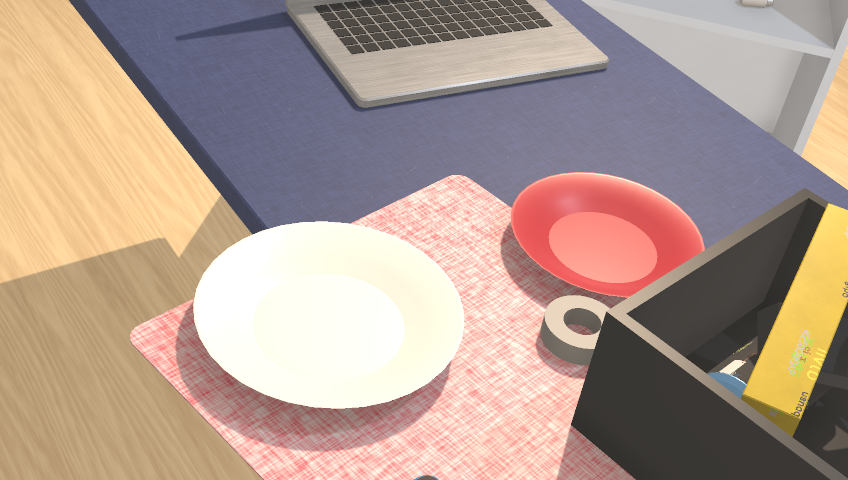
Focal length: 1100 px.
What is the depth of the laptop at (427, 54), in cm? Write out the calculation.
Real size ≈ 33.3 cm
Edge pixels: (319, 54), (604, 54)
Size in pixels = 604 - 319 = 285 px
Distance from the camera = focal length * real size / size in pixels = 1100 * 33.3 / 285 = 128.5 cm
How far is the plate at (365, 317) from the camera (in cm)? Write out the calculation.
Real size ≈ 21.3 cm
Edge pixels: (193, 304), (463, 325)
Size in pixels = sqrt((463 - 193)^2 + (325 - 304)^2) = 271 px
Distance from the camera = focal length * real size / size in pixels = 1100 * 21.3 / 271 = 86.5 cm
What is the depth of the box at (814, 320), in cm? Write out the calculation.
Real size ≈ 3.8 cm
Edge pixels: (782, 306), (835, 330)
Size in pixels = sqrt((835 - 782)^2 + (330 - 306)^2) = 58 px
Distance from the camera = focal length * real size / size in pixels = 1100 * 3.8 / 58 = 72.1 cm
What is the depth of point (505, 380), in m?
0.871
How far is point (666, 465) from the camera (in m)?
0.779
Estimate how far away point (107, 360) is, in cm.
190.7
